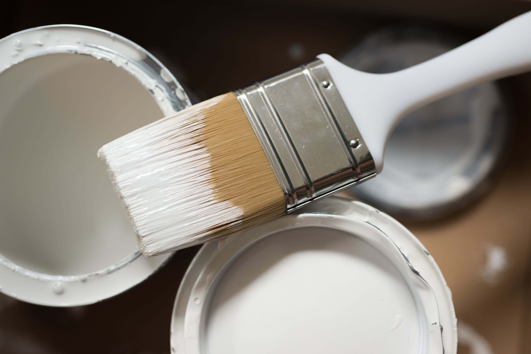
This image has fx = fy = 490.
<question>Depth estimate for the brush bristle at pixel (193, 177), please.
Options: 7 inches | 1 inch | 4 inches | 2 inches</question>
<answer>7 inches</answer>
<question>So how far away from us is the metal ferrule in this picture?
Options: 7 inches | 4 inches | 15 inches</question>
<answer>7 inches</answer>
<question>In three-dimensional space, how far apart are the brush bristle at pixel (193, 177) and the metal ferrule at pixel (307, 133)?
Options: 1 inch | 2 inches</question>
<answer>2 inches</answer>
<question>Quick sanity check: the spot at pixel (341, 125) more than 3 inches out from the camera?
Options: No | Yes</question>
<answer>Yes</answer>
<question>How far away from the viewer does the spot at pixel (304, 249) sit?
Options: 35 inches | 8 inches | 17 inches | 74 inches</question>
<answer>8 inches</answer>
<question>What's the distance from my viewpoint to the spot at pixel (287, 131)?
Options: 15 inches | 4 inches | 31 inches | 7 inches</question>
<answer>7 inches</answer>
